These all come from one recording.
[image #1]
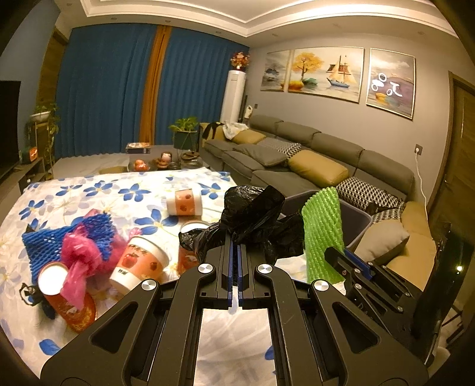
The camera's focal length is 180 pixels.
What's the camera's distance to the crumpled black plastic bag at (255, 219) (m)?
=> 0.11 m
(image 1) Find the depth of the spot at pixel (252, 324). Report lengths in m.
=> 0.20 m
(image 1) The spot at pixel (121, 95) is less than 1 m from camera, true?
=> no
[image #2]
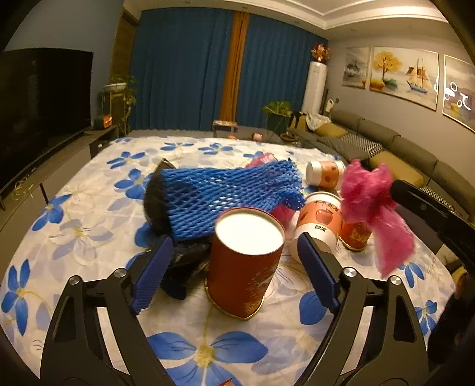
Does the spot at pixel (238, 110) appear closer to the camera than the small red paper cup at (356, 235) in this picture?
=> no
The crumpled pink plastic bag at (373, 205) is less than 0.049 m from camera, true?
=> no
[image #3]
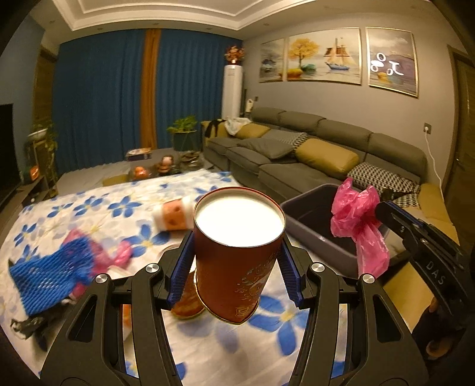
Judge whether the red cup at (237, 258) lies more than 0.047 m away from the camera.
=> yes
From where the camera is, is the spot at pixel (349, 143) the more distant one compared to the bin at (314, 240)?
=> yes
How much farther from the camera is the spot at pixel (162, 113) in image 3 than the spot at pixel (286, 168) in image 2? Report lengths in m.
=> 2.56 m
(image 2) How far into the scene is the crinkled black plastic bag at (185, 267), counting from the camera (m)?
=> 0.14 m
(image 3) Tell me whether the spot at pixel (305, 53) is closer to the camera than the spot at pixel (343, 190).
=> no
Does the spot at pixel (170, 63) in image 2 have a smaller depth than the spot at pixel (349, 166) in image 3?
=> no
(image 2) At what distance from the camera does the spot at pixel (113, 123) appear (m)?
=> 1.73 m
